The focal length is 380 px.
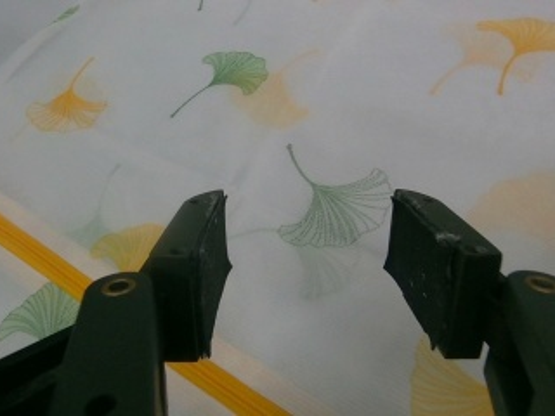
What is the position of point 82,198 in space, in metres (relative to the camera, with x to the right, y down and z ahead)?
(-0.100, -0.005, 0.196)

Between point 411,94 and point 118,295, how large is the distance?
0.17m

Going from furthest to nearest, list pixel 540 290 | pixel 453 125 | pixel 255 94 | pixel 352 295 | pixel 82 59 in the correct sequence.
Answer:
pixel 82 59
pixel 255 94
pixel 453 125
pixel 352 295
pixel 540 290

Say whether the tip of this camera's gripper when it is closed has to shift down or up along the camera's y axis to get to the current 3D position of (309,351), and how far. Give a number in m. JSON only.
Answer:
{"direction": "down", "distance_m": 0.047}

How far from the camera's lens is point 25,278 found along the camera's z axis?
178 mm

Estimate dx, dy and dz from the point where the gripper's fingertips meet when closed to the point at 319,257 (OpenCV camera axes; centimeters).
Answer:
(0.6, 1.4, 4.5)

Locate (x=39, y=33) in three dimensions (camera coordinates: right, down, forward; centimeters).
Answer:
(-17.6, -12.9, 28.1)

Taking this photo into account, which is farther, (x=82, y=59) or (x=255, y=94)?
(x=82, y=59)

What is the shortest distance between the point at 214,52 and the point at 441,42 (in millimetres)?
133

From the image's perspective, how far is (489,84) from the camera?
0.18 m

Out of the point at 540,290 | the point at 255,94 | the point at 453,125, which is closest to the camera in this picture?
the point at 540,290

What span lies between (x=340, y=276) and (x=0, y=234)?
172 mm

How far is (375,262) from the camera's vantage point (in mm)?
151

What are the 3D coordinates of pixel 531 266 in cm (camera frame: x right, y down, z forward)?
(9.6, 2.2, 13.8)

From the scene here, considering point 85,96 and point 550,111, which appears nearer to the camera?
point 550,111

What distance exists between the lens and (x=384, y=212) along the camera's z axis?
6.34 inches

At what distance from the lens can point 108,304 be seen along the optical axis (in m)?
0.07

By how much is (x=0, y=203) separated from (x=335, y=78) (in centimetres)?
19.2

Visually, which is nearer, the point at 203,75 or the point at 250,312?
the point at 250,312

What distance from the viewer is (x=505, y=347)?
66 mm

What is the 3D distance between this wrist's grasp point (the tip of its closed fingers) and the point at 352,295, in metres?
0.05

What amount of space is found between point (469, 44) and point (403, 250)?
161 mm

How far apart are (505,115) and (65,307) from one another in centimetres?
21.8

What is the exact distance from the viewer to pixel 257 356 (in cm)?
14.3

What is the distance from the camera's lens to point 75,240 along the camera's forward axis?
184 mm

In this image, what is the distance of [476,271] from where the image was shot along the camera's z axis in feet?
0.23

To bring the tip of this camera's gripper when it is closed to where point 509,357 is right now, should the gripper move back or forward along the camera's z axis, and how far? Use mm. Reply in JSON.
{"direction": "back", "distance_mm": 48}
